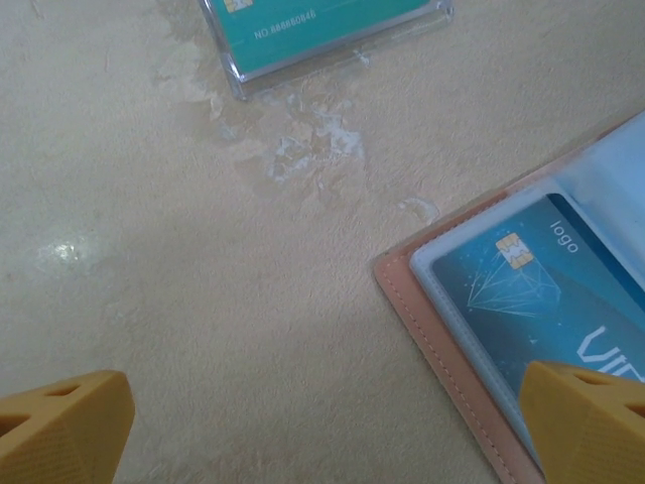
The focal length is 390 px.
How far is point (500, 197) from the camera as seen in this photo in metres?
0.151

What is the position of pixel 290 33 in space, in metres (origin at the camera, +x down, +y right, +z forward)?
(-0.087, -0.012, 0.166)

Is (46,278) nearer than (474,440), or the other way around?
(474,440)

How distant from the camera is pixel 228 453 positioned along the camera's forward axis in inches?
5.27

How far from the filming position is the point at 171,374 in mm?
144

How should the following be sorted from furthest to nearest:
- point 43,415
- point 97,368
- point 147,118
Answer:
point 147,118
point 97,368
point 43,415

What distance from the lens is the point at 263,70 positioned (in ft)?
0.566

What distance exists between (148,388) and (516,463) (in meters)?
0.128

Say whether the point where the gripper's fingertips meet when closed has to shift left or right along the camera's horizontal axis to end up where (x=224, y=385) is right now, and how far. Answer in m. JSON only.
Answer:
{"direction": "left", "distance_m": 0.035}

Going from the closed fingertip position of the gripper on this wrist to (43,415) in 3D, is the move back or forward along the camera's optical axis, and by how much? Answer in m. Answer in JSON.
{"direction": "back", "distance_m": 0.024}

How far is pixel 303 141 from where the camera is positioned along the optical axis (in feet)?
0.552

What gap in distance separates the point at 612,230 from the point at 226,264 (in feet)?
0.457

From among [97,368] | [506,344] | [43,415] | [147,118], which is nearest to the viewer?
[43,415]

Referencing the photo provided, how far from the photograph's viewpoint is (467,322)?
12.7 cm

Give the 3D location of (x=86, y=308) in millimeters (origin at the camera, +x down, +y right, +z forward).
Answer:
(28, -93, 156)

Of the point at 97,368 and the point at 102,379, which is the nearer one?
the point at 102,379

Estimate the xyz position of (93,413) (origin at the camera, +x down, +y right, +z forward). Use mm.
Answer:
(36, -47, 81)

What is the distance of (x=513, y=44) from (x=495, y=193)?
7.3 cm

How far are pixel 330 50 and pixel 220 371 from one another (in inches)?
5.56

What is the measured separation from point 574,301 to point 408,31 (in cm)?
13.4

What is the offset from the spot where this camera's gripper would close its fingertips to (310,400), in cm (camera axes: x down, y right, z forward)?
(2.2, -0.3, 4.2)

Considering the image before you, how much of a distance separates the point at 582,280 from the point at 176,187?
0.157 meters

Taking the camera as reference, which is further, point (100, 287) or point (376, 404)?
point (100, 287)

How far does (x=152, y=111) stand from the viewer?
0.600ft

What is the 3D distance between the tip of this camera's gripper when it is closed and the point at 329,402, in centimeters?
4.7

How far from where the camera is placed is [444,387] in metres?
0.131

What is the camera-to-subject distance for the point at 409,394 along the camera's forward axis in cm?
13.3
